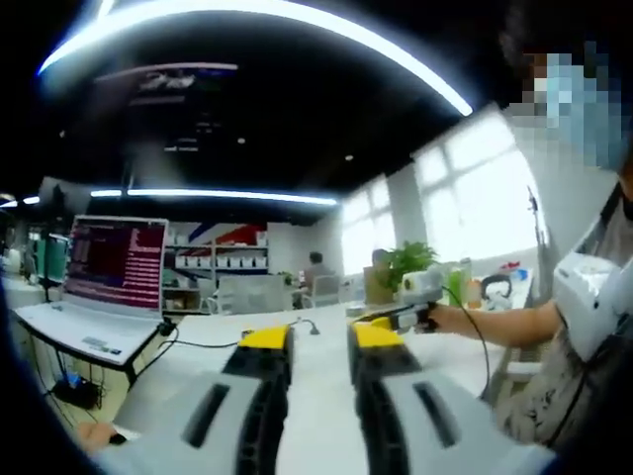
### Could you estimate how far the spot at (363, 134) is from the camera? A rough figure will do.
9 ft

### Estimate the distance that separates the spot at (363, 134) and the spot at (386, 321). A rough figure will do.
9 ft

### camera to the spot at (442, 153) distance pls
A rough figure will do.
8 ft

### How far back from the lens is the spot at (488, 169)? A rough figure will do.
6 ft

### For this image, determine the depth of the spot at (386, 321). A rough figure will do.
1 ft

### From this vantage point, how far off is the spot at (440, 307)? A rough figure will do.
1 ft

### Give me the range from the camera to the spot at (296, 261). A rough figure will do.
18 ft

